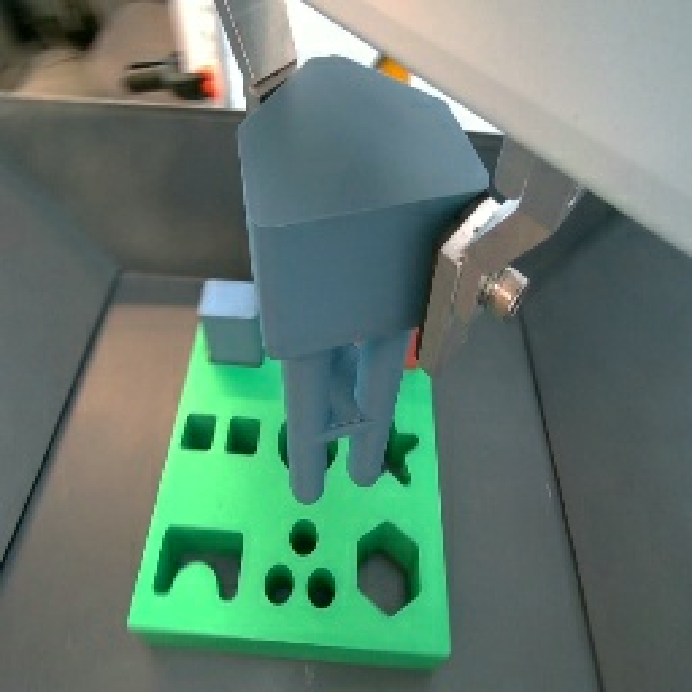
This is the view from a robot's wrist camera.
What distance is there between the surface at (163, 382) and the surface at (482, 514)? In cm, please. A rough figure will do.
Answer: About 34 cm, straight-line.
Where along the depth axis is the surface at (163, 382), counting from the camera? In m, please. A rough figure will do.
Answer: It's about 0.45 m away.
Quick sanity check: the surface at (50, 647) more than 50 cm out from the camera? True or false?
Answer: false
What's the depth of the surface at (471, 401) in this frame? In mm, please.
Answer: I'd say 452 mm.
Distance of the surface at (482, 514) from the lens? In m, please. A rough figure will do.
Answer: 0.39 m from the camera.
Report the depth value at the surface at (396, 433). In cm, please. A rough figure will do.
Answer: It's 38 cm away.
